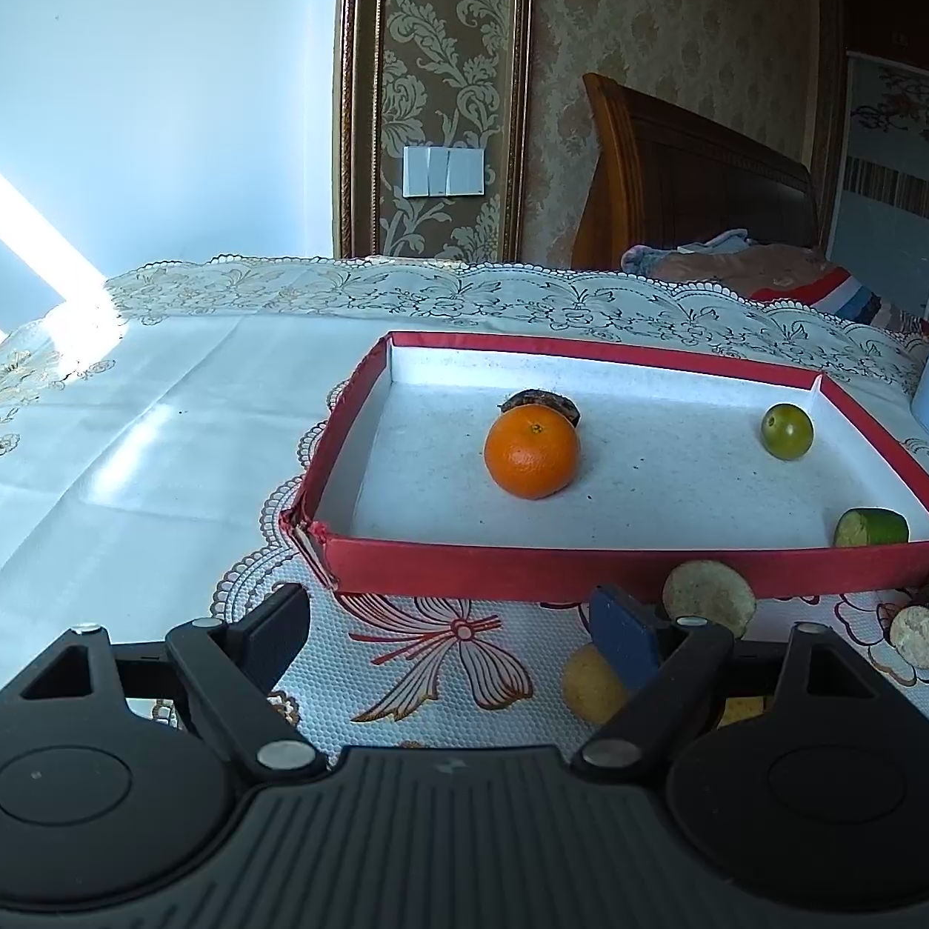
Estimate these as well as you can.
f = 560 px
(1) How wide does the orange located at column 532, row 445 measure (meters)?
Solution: Around 0.042 m.
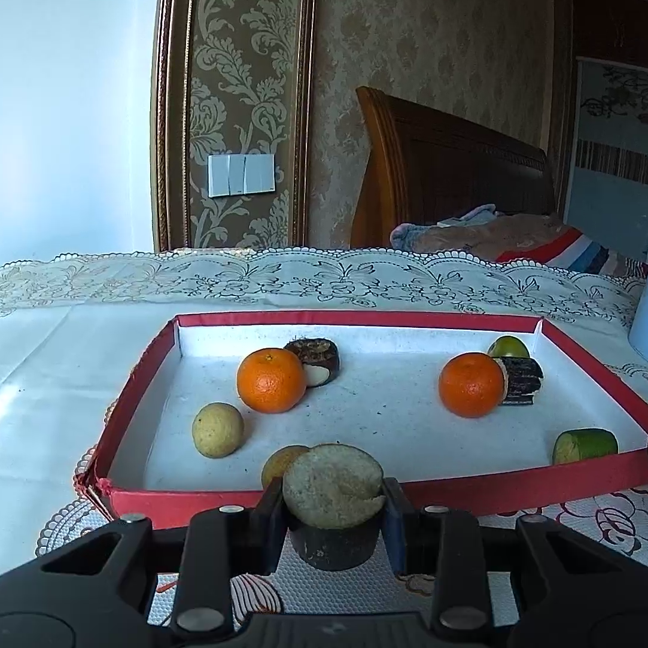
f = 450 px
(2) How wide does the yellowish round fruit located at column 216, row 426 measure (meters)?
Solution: Around 0.028 m.
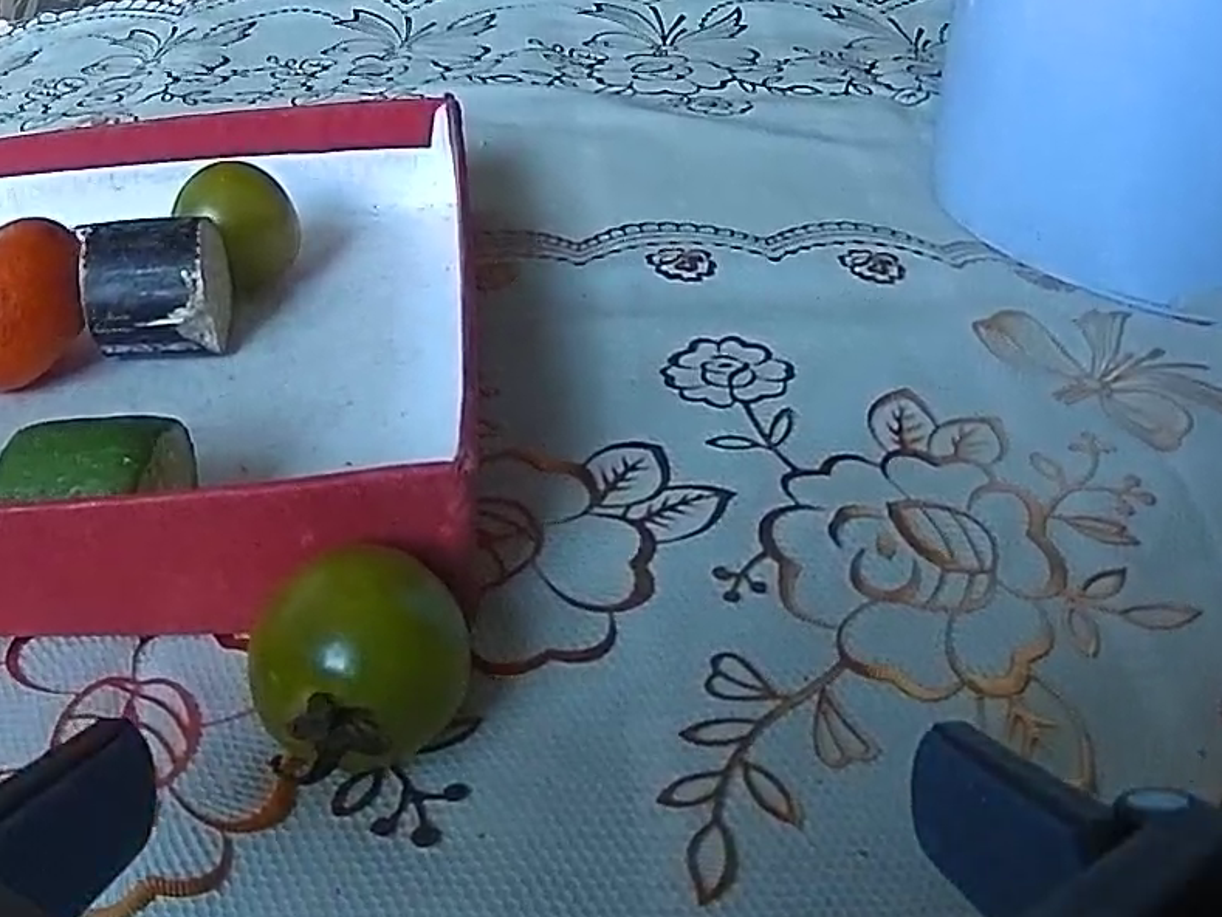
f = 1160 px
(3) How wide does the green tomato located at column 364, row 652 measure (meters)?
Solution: Around 0.033 m.
